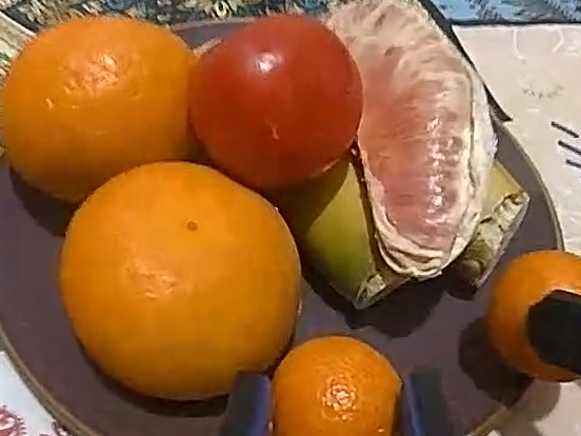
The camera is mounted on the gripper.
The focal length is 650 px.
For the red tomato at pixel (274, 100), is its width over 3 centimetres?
Yes.
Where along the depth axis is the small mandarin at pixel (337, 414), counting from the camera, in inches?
4.8 inches.
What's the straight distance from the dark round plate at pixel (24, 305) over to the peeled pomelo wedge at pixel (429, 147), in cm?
12.5 centimetres.
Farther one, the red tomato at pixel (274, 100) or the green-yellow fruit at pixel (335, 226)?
The green-yellow fruit.
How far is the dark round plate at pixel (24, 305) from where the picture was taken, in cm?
17.1 centimetres.
